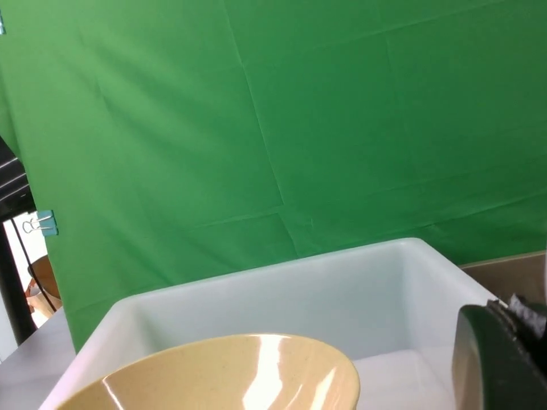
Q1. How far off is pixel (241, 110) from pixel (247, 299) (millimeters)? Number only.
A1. 253

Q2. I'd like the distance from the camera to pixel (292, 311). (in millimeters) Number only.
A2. 687

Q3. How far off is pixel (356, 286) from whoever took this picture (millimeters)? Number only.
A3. 675

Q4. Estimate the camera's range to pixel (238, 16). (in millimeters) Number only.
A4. 669

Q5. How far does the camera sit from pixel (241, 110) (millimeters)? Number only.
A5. 691

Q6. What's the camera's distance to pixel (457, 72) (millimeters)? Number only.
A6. 664

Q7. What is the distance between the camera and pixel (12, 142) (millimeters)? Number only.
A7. 729

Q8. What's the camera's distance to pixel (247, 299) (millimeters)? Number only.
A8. 688

